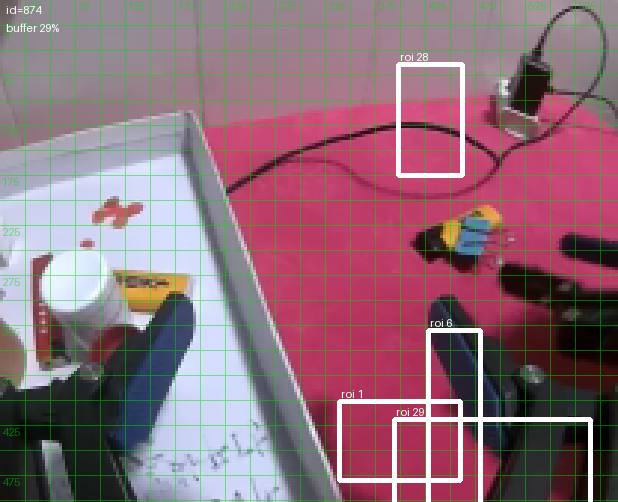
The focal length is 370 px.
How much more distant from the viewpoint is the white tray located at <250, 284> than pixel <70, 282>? The gap is 43 mm.
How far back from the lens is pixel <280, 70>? It's roughly 336 mm from the lens.
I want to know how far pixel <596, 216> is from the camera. About 293 mm from the camera.
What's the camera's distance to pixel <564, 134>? Close to 410 mm.
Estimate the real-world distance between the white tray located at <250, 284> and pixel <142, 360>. My estimate is 96 mm.
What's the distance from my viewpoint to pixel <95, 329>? Close to 142 mm.
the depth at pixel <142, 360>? That's 83 mm.
